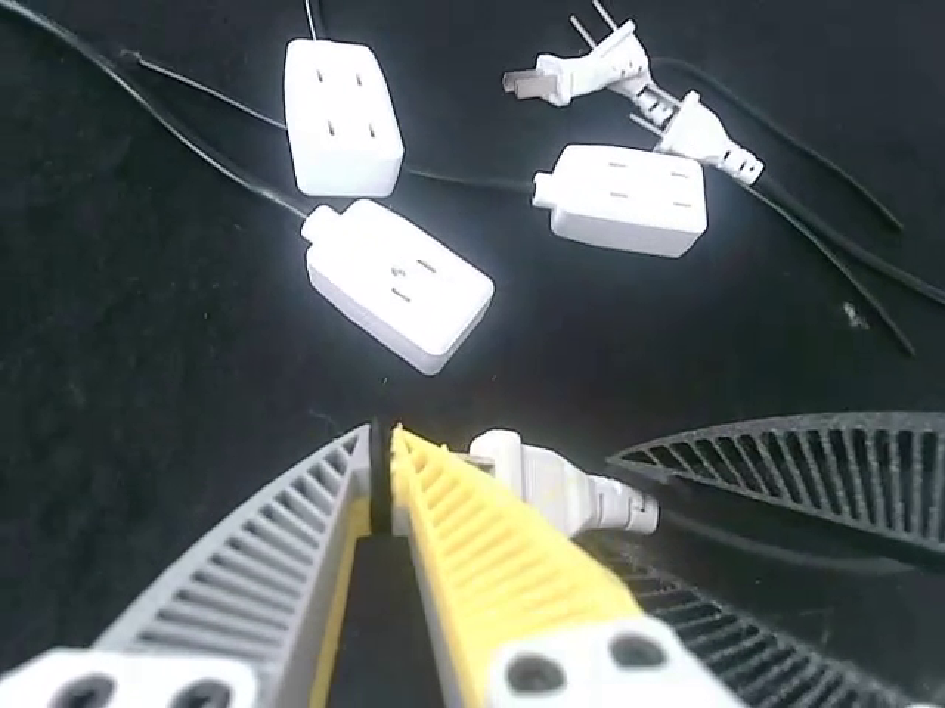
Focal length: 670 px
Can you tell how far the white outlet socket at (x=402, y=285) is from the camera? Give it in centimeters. Approx. 18.3 centimeters
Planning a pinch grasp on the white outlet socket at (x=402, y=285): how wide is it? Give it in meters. Approx. 0.032 meters
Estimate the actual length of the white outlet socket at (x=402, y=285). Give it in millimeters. Approx. 56 millimeters
